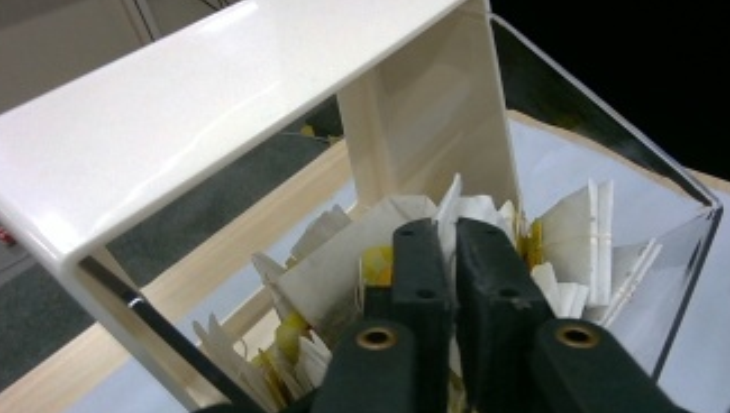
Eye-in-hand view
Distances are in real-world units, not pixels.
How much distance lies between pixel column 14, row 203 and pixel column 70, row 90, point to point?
4.3 cm

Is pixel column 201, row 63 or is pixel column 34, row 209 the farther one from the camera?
pixel column 201, row 63

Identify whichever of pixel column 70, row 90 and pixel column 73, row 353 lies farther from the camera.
pixel column 73, row 353

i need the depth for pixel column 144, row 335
9.0 cm

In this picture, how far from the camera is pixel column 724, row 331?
31.1 cm

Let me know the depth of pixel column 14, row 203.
9.8 cm

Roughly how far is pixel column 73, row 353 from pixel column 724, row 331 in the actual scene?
48.8 cm

